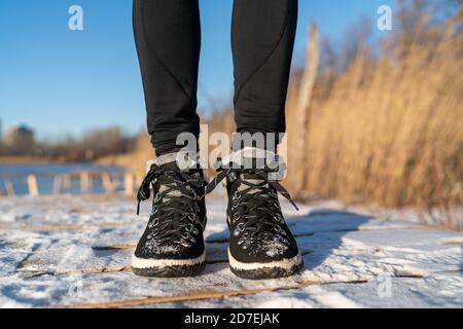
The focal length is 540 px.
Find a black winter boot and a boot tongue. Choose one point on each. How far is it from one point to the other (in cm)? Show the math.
Black winter boot: at (257, 220), depth ≈ 79.8 cm
Boot tongue: at (173, 167), depth ≈ 84.8 cm
Gap in the image plane ≈ 15.3 cm
Depth gap = 84.8 - 79.8 = 5.0 cm
Distance = sqrt(gap in the image plane^2 + depth gap^2) = sqrt(15.3^2 + 5.0^2) = 16.1 cm
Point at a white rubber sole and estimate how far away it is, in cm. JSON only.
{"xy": [265, 265], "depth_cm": 73.5}
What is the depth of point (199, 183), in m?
0.847
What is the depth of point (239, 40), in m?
0.851
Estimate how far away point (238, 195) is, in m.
0.846
